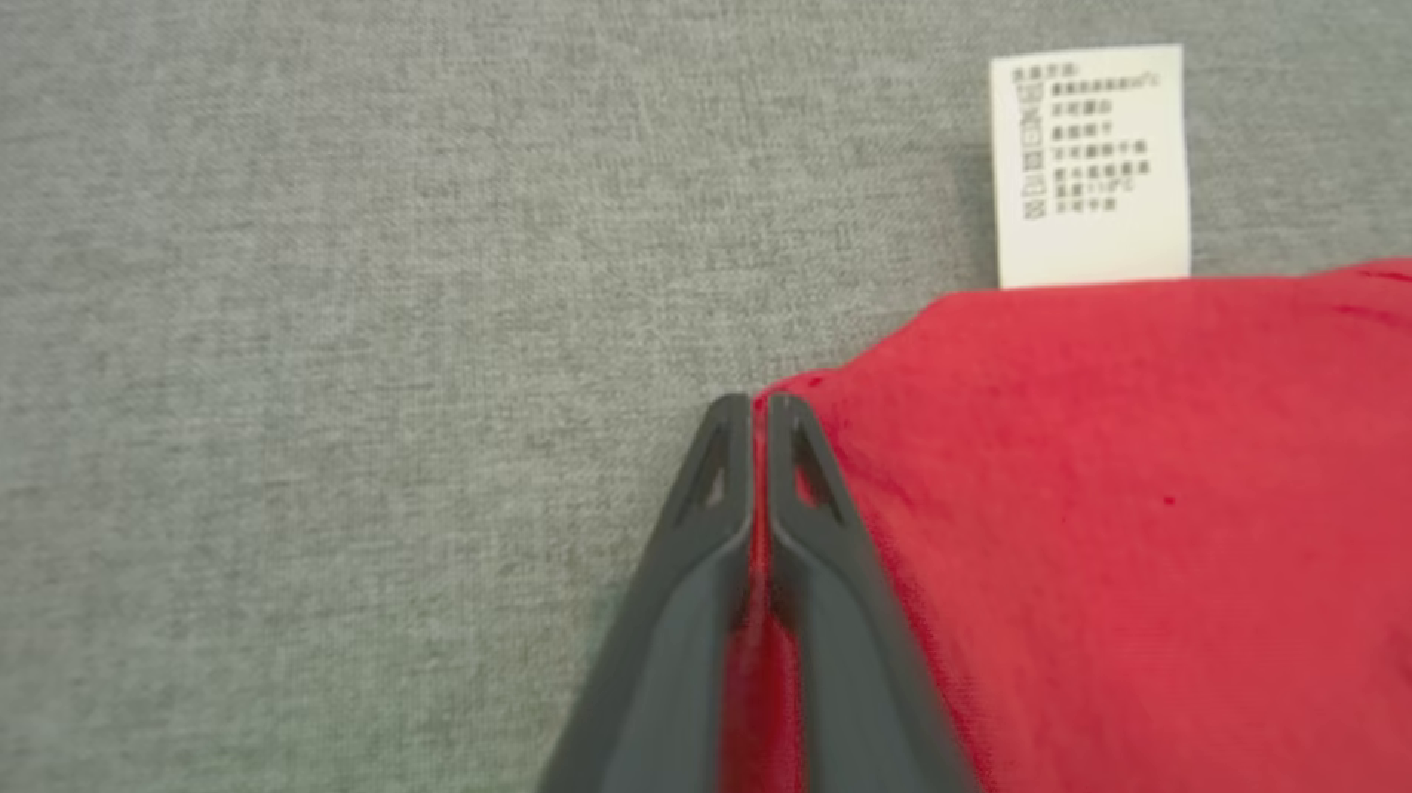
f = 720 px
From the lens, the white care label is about 10.2cm away.
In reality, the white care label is 2.7cm wide.
